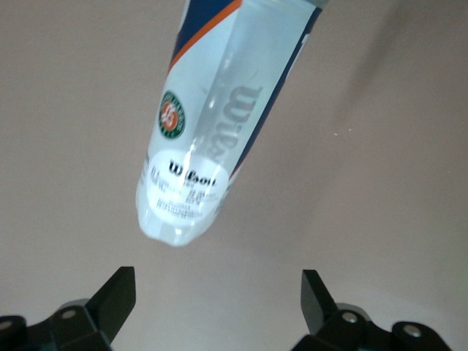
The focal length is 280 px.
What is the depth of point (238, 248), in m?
0.34
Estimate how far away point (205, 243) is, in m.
0.34
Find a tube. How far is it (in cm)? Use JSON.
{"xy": [238, 49], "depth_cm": 14.4}
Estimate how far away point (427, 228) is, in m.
0.29
